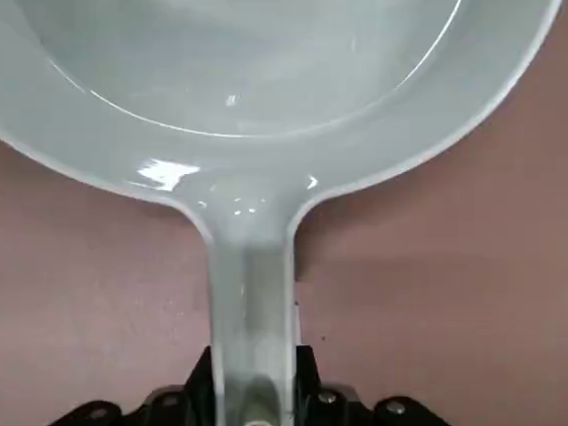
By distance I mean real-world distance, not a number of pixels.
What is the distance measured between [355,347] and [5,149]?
225 millimetres

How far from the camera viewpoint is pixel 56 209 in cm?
20.3

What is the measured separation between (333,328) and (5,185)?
198 mm

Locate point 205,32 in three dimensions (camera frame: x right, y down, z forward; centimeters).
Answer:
(-3.6, -8.3, 18.2)

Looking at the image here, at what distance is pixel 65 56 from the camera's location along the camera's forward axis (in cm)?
17.4

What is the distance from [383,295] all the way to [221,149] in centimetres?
13.3

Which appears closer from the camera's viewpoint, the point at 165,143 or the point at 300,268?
the point at 165,143

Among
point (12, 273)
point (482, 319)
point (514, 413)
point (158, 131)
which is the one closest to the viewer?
point (158, 131)

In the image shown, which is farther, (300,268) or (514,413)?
(514,413)

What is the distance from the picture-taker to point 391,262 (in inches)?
8.99

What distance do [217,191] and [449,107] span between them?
0.307ft

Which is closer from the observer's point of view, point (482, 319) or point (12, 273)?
point (12, 273)

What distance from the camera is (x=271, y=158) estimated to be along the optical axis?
0.17 m

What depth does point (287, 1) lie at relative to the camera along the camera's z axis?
0.585 ft

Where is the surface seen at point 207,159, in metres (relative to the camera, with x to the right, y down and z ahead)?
(-0.033, -0.023, 0.169)

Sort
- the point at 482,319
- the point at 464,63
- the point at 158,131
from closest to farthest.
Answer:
1. the point at 464,63
2. the point at 158,131
3. the point at 482,319

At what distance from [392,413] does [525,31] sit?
0.436 ft

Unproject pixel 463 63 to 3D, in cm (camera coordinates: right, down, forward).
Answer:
(7.1, -6.0, 15.7)

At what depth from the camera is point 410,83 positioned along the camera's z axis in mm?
176

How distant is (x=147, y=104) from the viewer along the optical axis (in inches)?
7.23

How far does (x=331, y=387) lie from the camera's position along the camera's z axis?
114mm

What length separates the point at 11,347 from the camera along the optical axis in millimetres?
232

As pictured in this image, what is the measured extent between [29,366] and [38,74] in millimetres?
181
